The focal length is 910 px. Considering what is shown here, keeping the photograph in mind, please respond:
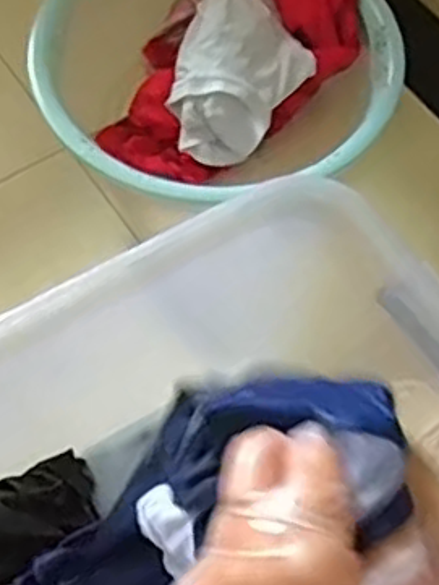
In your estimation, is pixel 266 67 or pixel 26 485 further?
pixel 266 67

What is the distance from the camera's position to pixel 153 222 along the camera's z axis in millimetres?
986

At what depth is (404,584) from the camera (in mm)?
289

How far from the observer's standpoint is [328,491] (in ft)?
0.956

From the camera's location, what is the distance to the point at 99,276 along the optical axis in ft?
2.065

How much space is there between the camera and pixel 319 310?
87.0 cm

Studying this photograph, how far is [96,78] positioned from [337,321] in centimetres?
41.3

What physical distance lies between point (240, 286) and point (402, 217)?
227 millimetres

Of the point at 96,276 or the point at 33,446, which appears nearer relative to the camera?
the point at 96,276

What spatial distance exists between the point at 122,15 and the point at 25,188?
23.5 centimetres

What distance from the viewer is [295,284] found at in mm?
870

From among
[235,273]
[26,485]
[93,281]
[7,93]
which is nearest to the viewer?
[93,281]

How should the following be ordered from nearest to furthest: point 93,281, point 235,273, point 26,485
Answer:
point 93,281 < point 26,485 < point 235,273

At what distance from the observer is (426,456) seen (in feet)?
2.674

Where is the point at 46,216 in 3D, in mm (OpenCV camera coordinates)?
(-182, -80, 957)

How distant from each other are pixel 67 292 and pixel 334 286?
318 millimetres

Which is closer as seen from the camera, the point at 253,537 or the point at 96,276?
the point at 253,537

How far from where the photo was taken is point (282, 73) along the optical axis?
3.173 feet

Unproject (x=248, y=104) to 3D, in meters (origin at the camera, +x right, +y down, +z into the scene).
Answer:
(0.030, -0.196, 0.943)

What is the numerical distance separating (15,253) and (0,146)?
0.469 ft

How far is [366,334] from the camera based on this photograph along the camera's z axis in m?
0.854

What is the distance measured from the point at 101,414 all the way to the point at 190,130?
325 millimetres

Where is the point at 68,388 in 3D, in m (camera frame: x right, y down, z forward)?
(-0.133, 0.084, 0.811)
